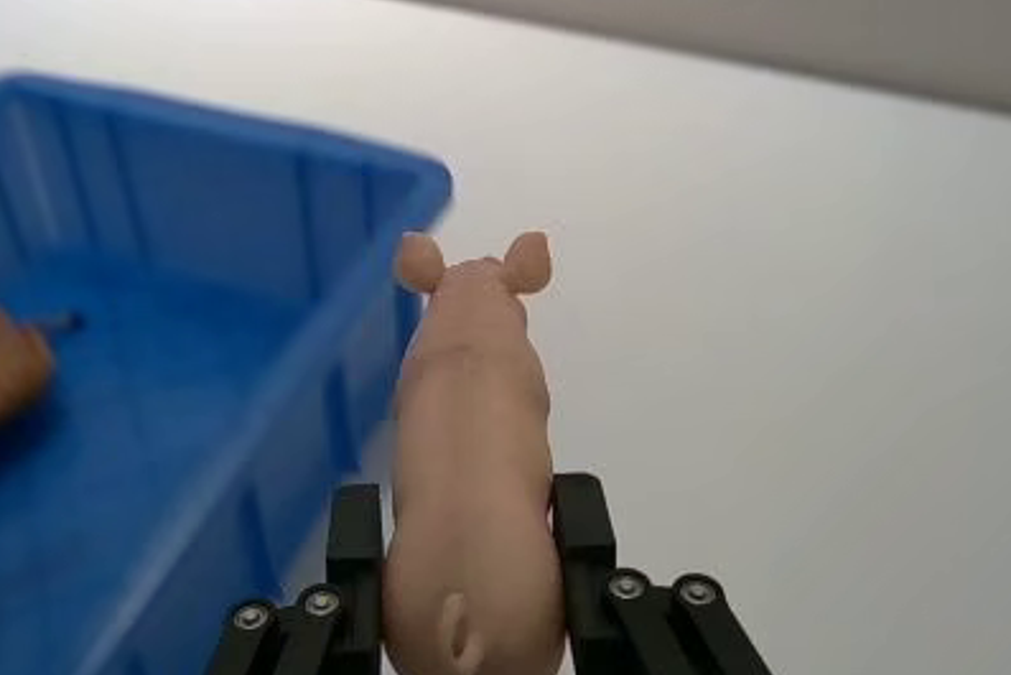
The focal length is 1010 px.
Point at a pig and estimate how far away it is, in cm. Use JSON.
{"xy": [474, 574], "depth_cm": 15.1}
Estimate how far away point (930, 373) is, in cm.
33.5
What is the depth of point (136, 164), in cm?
35.1
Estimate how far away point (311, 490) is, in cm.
28.1
